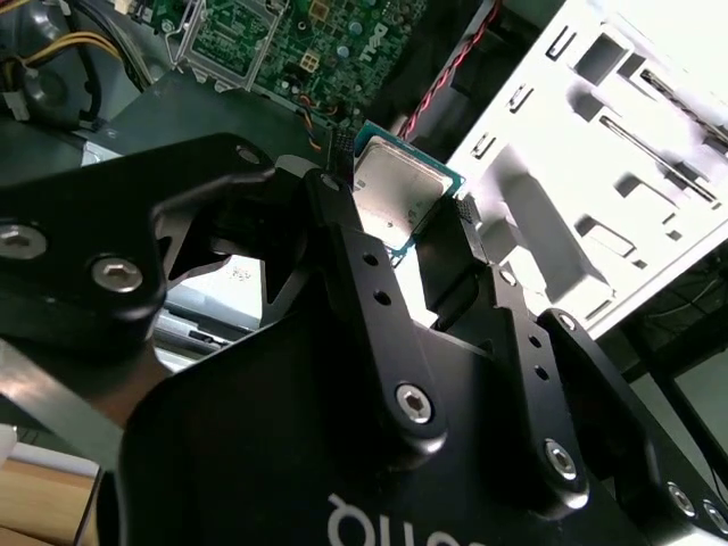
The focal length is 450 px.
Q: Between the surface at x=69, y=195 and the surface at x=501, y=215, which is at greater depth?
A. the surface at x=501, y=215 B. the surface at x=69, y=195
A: A. the surface at x=501, y=215
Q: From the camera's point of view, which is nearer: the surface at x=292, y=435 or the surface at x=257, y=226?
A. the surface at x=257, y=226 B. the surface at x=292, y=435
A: B. the surface at x=292, y=435
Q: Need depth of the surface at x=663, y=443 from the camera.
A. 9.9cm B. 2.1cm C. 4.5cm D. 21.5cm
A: A. 9.9cm
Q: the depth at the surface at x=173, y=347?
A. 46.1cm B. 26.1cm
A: B. 26.1cm
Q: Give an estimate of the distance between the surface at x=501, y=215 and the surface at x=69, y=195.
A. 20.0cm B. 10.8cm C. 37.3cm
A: C. 37.3cm
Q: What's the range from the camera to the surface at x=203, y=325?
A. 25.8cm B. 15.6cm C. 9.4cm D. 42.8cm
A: A. 25.8cm
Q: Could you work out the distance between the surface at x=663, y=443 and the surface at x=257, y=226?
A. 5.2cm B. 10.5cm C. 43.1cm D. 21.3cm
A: B. 10.5cm
